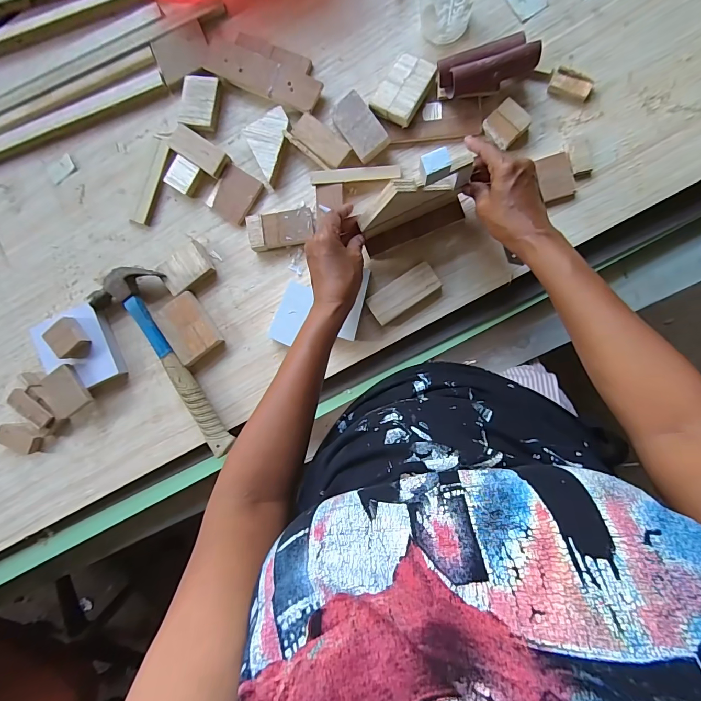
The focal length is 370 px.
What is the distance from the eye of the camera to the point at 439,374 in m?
0.38

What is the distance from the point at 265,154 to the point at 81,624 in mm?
1501

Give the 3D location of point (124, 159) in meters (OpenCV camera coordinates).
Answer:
(-0.317, -0.269, 0.523)

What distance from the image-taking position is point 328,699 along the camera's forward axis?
0.14 m

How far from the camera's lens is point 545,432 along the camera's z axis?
30.1 cm

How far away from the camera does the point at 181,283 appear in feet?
1.65

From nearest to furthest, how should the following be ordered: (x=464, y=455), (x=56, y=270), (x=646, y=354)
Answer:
(x=464, y=455) → (x=646, y=354) → (x=56, y=270)

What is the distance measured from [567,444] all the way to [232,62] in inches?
23.01

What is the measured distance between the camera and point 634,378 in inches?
11.62

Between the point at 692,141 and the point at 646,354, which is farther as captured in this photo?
the point at 692,141

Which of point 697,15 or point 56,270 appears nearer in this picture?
point 697,15

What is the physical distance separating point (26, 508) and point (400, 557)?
628 mm

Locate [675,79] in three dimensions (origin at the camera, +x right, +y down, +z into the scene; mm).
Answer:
(374, -312, 425)

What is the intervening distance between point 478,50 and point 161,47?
16.08 inches

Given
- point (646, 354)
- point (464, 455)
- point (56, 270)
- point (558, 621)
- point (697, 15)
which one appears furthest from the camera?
point (56, 270)

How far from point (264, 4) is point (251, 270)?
1.149 feet

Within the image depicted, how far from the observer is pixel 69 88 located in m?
0.53

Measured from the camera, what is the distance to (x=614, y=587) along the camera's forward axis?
0.483 ft

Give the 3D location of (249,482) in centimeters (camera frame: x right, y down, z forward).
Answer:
(-8.3, 11.0, 30.9)

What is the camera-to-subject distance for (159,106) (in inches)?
20.21

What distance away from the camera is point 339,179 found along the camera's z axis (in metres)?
0.47

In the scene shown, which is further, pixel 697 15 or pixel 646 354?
pixel 697 15

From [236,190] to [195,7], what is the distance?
24.0 centimetres
